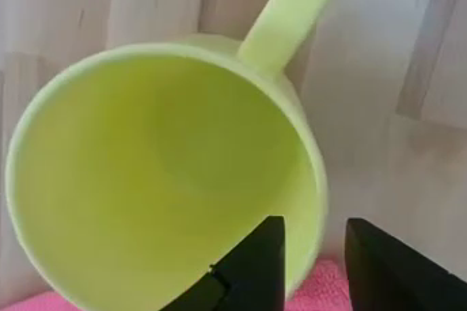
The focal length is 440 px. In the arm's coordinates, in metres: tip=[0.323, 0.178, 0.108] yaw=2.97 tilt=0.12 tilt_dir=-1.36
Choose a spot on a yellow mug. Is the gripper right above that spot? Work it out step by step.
Yellow mug: at (164, 175)
Spot straight below the gripper: (315, 218)
Error right in the picture ≈ -0.067 m
Error up in the picture ≈ -0.012 m, after correcting for the viewing angle (in raw pixels, the point is above the landing spot)
Picture right, in the arm's axes = (cos(yaw), sin(yaw)) = (cos(2.97), sin(2.97)) = (-0.985, 0.171)
Picture up, in the arm's axes = (-sin(yaw), cos(yaw)) = (-0.171, -0.985)
Move = error right × picture right + error up × picture up = -0.067 × (-0.985, 0.171) + (-0.012) × (-0.171, -0.985) = (0.068, 0.000) m
Target = tip + move = (0.323, 0.178) + (0.068, 0.000) = (0.391, 0.178) m
Length of the move = √(0.068² + 0.000²) = 0.068 m
Lined up (within 0.02 m)? 0.068 ≥ 0.02, so no
